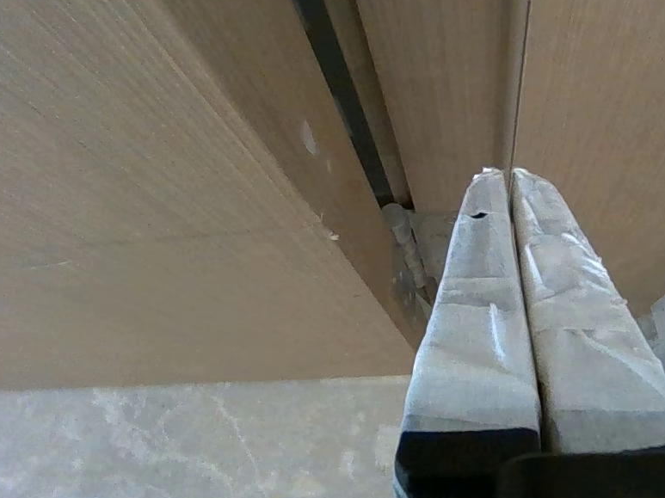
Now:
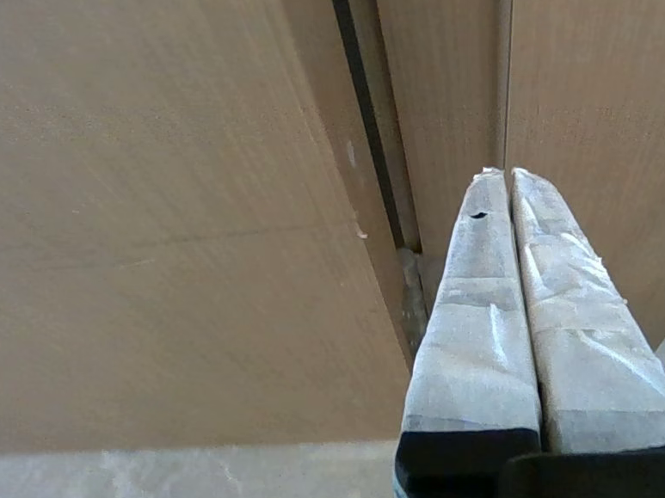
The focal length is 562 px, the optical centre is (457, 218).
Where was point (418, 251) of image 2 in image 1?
[409, 207]
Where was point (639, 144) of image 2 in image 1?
out of view
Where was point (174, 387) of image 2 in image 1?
[146, 350]
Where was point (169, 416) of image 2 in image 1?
[150, 367]
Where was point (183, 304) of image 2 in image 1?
[128, 294]
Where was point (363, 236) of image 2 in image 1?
[333, 237]
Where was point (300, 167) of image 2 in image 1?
[232, 175]
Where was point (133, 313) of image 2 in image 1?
[72, 303]
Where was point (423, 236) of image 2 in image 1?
[414, 194]
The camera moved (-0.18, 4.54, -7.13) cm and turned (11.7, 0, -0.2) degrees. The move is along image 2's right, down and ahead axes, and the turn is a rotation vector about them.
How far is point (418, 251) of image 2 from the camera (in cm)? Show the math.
Same point in image 1: (409, 207)
Lens distortion: small
Without the rotation = (409, 207) rotated by (-11.7, 0, 0.2) degrees = (408, 323)
Disparity in y = 323 - 251 = 72 px
Pixels from centre = 323 - 218 = 105 px
Depth = (focal length * move down - pixels from centre * move ahead) / disparity = (562 * 4.54 - 105 * (-7.13)) / 72 = (2551.48 - (-748.65)) / 72 = 3300.13 / 72 = 45.8 cm
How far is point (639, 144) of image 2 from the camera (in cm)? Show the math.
Same point in image 1: out of view, so can't triangulate
Estimated depth ≈ 32.4 cm
